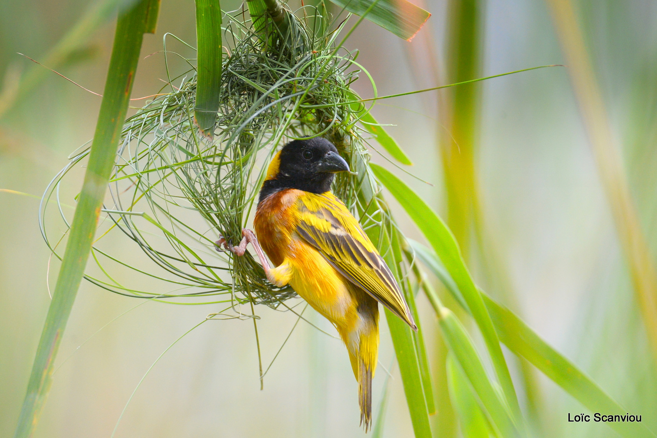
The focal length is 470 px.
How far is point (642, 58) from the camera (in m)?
0.166
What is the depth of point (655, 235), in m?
0.154
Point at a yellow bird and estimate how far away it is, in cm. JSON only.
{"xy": [323, 253], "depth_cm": 21.9}
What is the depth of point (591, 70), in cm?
18.1
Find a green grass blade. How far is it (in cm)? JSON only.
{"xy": [454, 270], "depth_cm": 22.4}
